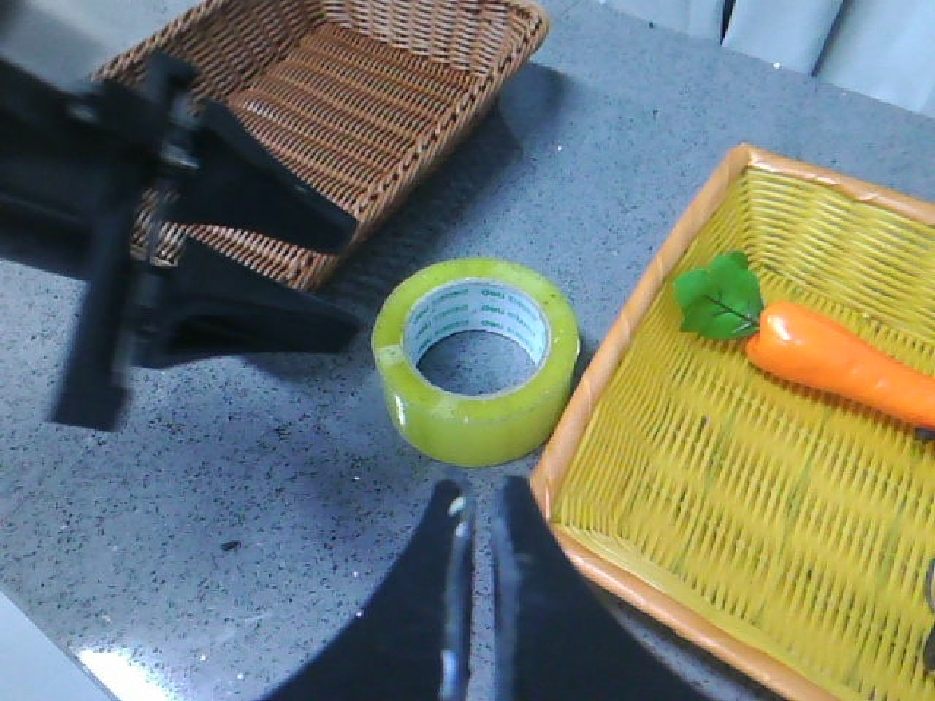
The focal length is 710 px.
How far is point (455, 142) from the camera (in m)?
0.50
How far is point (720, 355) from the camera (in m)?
0.42
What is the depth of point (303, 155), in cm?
51.9
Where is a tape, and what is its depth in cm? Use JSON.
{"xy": [468, 424], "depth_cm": 35.3}
